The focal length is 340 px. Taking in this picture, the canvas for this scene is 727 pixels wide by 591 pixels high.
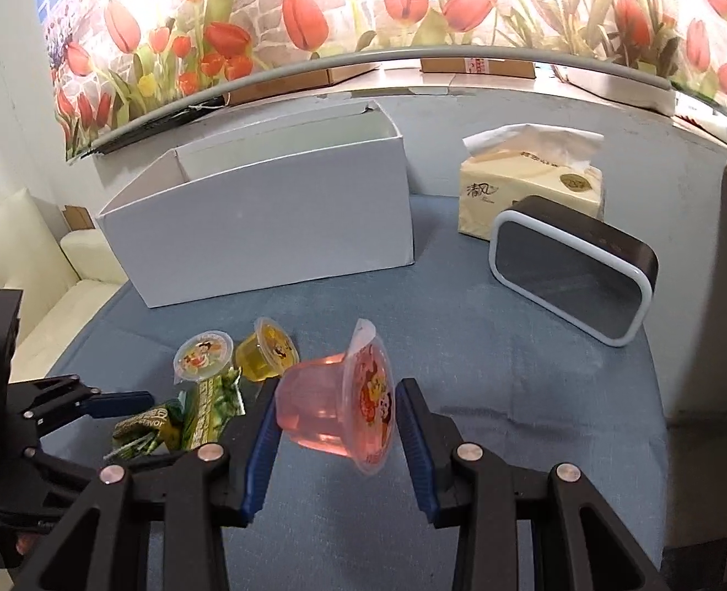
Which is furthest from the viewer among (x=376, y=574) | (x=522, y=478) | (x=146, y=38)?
(x=146, y=38)

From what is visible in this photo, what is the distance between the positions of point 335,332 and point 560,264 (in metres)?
0.18

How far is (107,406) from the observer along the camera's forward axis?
0.597ft

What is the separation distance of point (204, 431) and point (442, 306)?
19.5cm

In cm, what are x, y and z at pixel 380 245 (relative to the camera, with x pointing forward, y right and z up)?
(29.2, 1.5, 4.3)

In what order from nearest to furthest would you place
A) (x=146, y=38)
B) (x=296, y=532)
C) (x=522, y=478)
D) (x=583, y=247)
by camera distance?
(x=522, y=478)
(x=296, y=532)
(x=583, y=247)
(x=146, y=38)

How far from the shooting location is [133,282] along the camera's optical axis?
0.29 m

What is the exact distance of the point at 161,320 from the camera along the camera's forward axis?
298 mm

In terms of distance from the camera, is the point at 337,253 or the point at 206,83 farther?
the point at 206,83

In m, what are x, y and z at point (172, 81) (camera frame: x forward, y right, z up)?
(0.437, -0.326, 0.379)

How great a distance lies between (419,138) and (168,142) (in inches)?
20.48

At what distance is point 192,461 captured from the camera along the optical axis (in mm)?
68

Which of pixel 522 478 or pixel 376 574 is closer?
pixel 522 478

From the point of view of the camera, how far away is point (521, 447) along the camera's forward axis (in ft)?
0.55

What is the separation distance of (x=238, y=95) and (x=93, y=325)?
0.48m

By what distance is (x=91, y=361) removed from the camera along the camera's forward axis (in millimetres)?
262

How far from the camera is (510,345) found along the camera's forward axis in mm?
226

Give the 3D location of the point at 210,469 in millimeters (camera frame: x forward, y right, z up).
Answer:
(66, -35, -41)

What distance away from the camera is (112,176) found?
70.5cm

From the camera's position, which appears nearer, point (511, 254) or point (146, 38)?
point (511, 254)

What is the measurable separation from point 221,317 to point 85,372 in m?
0.17

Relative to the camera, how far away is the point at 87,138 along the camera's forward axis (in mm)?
530

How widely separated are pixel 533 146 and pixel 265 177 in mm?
230
